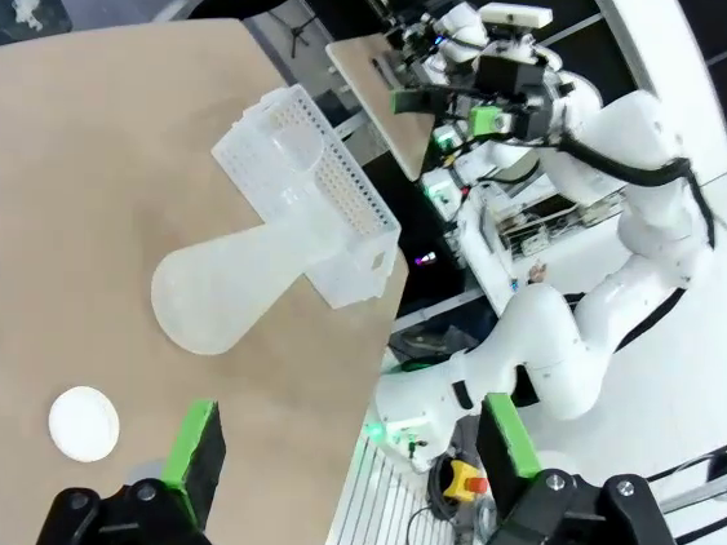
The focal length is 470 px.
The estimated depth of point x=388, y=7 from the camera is 3.67 m.
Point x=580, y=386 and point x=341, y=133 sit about 1.36 m from each other.
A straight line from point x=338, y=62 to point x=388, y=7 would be 2.64 m long.
